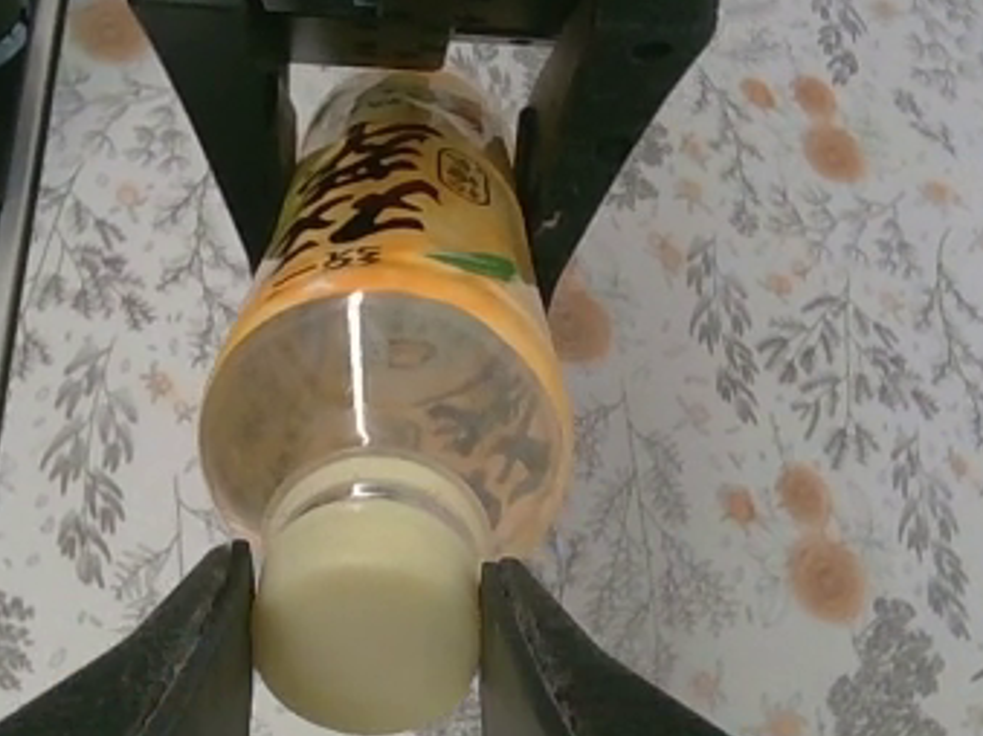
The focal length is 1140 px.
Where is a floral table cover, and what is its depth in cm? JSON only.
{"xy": [940, 465], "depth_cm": 58.2}
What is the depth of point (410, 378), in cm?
16.8
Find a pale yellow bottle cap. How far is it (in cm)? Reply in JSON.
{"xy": [366, 604], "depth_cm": 13.6}
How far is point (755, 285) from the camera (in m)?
0.60
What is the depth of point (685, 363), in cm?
56.8
